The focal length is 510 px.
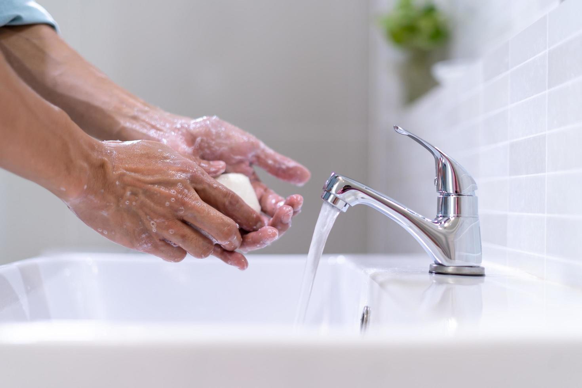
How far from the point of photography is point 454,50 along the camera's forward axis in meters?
1.31

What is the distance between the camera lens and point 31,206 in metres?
1.60

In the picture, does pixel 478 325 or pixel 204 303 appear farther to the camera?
pixel 204 303

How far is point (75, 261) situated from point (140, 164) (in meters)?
0.35

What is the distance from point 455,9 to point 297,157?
712 mm

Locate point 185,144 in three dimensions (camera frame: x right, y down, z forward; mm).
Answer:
(-160, -75, 775)

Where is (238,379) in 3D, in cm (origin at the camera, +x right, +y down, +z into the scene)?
(-3, 12, 32)

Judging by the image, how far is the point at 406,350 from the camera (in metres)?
0.32

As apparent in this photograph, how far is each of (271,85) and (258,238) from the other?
120 centimetres

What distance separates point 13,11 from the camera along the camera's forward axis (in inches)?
28.2

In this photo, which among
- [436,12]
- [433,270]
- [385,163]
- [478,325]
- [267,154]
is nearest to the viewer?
[478,325]

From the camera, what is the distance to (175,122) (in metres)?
0.80

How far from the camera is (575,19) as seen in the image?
56cm

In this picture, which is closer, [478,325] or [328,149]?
[478,325]

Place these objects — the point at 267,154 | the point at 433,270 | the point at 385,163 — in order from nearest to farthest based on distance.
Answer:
the point at 433,270 → the point at 267,154 → the point at 385,163

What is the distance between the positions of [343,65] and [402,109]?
395 mm

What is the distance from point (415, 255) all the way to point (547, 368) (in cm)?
74

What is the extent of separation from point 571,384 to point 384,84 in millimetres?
1444

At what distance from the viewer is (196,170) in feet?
2.06

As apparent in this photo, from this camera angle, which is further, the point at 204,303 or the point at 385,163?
the point at 385,163

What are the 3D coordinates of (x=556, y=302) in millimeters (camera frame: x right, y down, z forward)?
(247, 101, 476)

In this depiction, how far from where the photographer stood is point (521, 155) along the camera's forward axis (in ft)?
2.24

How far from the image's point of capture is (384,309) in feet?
1.77
